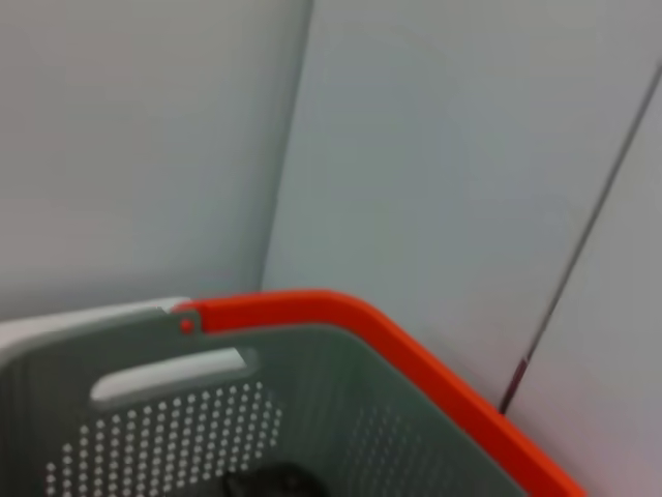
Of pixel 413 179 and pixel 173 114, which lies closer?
pixel 413 179

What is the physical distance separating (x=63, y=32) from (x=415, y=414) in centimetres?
43.6

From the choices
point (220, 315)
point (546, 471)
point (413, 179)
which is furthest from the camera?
point (413, 179)

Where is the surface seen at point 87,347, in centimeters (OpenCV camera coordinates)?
(-13.9, 5.3, 35.2)

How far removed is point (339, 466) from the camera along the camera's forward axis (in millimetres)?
486

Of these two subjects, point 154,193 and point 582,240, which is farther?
point 154,193

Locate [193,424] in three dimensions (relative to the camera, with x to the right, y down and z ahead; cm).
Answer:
(-9.9, 11.9, 43.6)

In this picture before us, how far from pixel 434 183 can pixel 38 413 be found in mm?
310

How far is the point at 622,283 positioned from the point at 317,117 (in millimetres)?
380

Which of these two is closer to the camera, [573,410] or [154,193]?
[573,410]

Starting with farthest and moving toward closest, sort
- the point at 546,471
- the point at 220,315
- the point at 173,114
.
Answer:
1. the point at 173,114
2. the point at 220,315
3. the point at 546,471

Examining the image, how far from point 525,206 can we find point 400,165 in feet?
0.478

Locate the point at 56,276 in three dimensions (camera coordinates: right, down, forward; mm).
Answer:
(-290, 26, 652)

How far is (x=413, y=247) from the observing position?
508 mm

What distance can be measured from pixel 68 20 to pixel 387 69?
0.278 metres

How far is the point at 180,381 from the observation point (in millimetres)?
423

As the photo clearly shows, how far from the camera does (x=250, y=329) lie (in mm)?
421

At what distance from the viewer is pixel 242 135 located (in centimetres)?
69.7

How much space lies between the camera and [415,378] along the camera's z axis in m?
0.410

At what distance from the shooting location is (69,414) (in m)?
0.367

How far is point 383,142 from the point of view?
21.48 inches

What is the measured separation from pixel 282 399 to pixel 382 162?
0.720 feet

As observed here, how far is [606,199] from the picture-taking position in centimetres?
35.2
